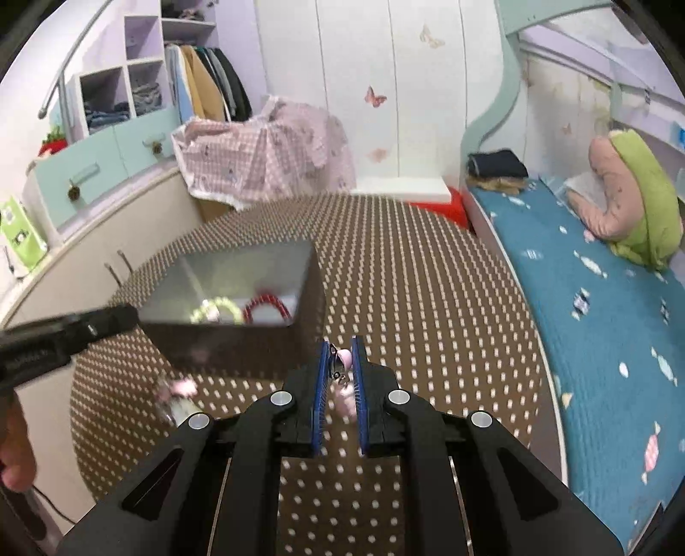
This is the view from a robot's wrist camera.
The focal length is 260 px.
Depth-wise, of point (x=397, y=170) and point (x=235, y=398), the nearer is point (x=235, y=398).
Relative to point (x=201, y=486), point (x=423, y=351) is further back by 15.6 centimetres.
In this photo, of point (x=349, y=421) and point (x=226, y=139), the more distant one is point (x=226, y=139).
Point (x=144, y=349) sits 23.0 centimetres from the camera.
In the real scene, point (x=235, y=398) and point (x=423, y=351) are separated by 15.5 centimetres, point to point.
